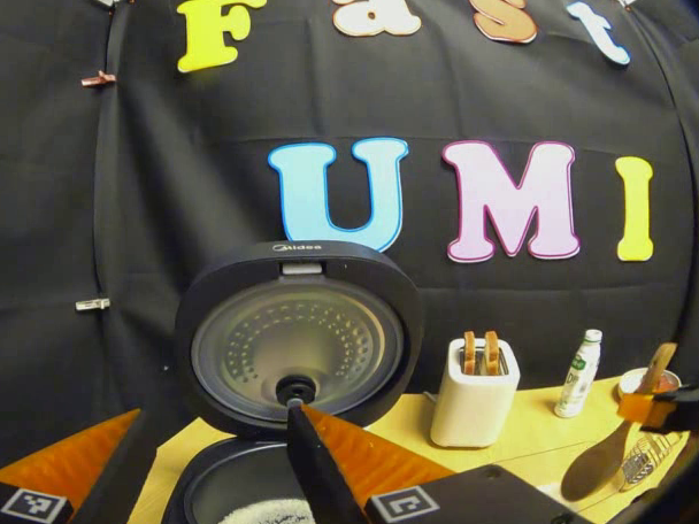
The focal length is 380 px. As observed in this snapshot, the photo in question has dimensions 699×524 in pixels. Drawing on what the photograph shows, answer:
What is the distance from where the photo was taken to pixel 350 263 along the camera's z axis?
0.291 m

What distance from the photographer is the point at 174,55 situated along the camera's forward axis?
80.6 centimetres

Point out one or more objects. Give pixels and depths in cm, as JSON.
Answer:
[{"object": "rice cooker", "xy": [277, 514], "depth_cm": 33.7}]

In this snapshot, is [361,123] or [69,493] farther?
[361,123]

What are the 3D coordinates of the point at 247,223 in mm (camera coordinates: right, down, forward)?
(-245, -106, 861)

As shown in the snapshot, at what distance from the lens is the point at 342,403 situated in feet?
1.236

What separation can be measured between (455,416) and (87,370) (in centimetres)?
89.5

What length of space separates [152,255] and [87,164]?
0.349 metres

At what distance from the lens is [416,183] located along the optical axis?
82.4 cm

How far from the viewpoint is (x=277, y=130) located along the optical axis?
83.0cm

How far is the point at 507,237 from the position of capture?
2.674 ft

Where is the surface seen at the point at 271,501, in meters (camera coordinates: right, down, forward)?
(-0.060, 0.329, 0.353)

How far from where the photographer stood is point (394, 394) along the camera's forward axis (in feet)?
1.211

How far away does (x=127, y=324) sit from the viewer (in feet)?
2.834

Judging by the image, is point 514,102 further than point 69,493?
Yes

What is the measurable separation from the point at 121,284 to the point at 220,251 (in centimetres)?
31.7

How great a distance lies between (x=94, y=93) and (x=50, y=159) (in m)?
0.308

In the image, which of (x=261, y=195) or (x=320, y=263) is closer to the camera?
(x=320, y=263)
